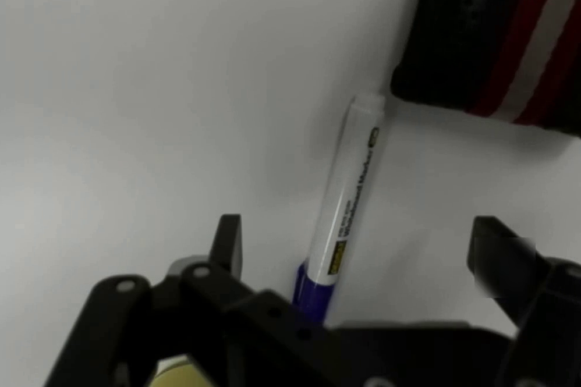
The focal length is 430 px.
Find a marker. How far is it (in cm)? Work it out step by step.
Position in the image: (343, 200)
Edges: (322, 200), (356, 210)
Size in the image = sqrt((356 - 322)^2 + (210 - 200)^2) = 35 px
Actual size: about 1.7 cm
Distance from the camera = focal length * actual size / size in the image = 430 * 1.7 / 35 = 20.9 cm
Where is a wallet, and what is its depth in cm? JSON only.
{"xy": [514, 43], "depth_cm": 15.2}
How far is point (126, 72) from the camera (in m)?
0.185
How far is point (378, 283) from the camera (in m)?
0.229
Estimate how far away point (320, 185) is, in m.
0.206
